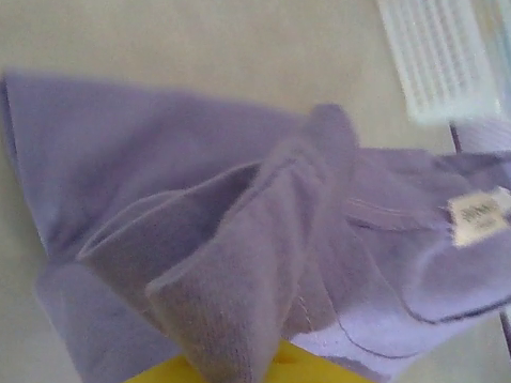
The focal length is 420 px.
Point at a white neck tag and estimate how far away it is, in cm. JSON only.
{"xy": [481, 215], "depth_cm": 15.7}
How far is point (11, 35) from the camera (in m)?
0.201
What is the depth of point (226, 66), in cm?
30.5
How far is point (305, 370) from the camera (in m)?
0.075
